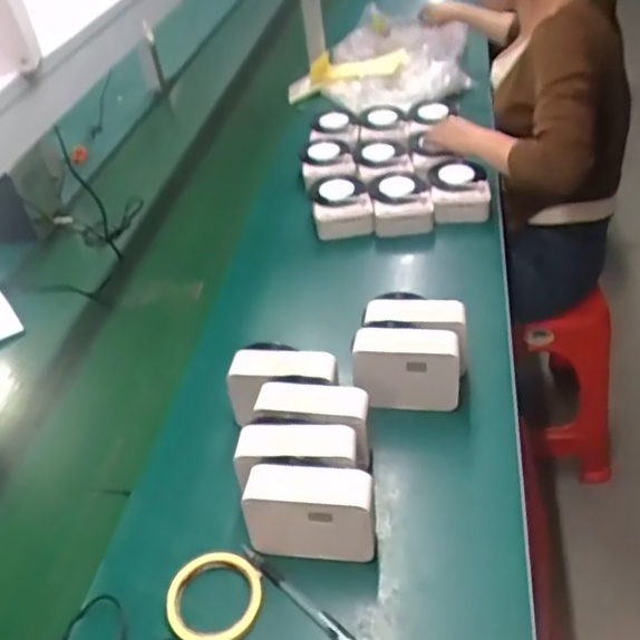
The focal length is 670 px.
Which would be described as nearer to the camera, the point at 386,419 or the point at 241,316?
the point at 386,419

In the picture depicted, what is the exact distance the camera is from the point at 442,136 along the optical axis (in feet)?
3.978

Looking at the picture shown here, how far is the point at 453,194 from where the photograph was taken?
1.129m

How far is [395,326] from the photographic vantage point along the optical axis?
31.58 inches

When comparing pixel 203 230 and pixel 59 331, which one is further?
pixel 203 230

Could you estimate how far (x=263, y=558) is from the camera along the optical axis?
2.267ft

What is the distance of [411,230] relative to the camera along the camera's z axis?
3.770 ft

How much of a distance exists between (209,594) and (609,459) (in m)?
1.226

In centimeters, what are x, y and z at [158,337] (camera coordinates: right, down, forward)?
(-25.5, 2.7, 105.8)

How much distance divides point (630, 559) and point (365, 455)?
3.088 feet

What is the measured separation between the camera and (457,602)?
660 millimetres

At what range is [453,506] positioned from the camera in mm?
728

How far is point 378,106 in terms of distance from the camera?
1.401 meters

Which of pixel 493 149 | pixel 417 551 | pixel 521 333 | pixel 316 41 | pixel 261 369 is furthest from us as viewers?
pixel 316 41

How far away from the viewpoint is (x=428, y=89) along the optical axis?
1532 millimetres

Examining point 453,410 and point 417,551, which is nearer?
point 417,551

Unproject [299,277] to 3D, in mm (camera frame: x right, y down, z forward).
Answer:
(-39, -81, 1263)

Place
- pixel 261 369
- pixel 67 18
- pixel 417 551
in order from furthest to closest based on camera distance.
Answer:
pixel 67 18 → pixel 261 369 → pixel 417 551

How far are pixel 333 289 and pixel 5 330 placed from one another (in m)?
0.565

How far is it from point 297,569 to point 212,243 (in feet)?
2.491

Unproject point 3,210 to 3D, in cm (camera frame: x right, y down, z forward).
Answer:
(-56.5, -19.6, 119.3)

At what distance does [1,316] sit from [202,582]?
0.617 m

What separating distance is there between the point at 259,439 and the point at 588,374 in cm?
99.5
